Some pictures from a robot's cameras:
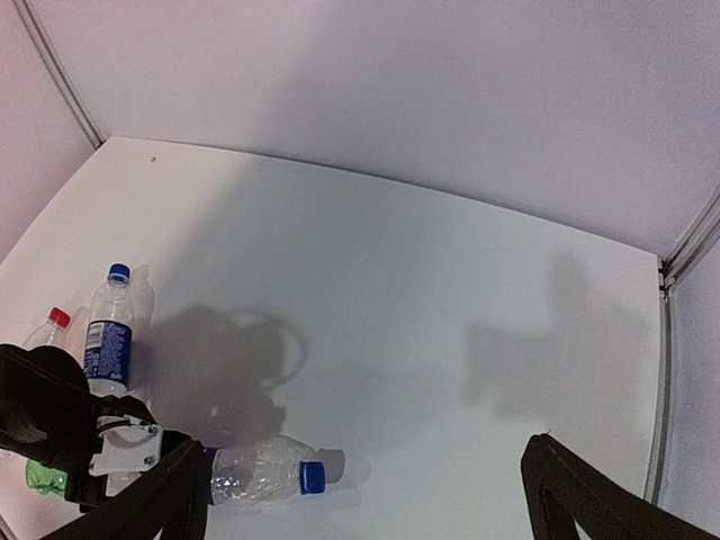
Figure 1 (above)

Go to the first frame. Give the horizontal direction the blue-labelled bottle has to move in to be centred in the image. Right.
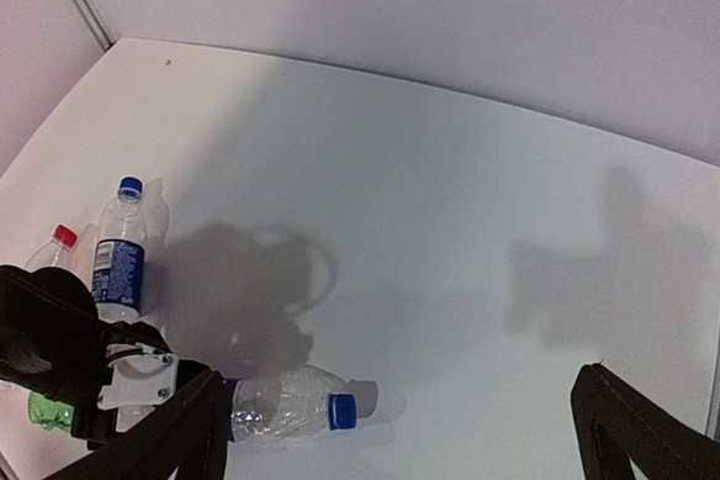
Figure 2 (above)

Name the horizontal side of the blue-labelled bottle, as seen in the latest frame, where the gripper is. Right.
